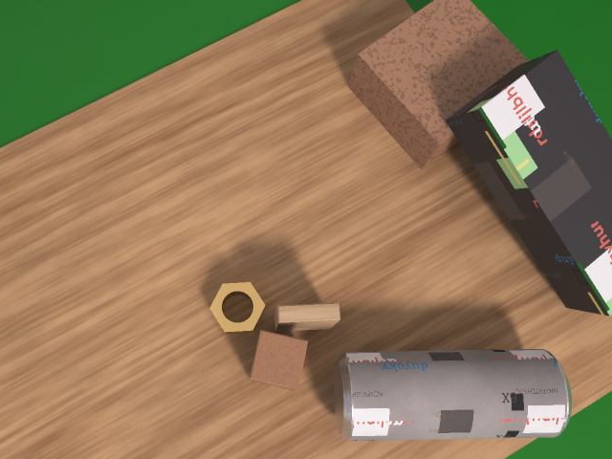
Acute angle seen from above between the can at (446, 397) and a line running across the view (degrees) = 2°
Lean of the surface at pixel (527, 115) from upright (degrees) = 71°
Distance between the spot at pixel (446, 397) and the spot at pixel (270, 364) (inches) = 4.1 in
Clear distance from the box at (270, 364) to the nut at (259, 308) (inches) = 0.2 in
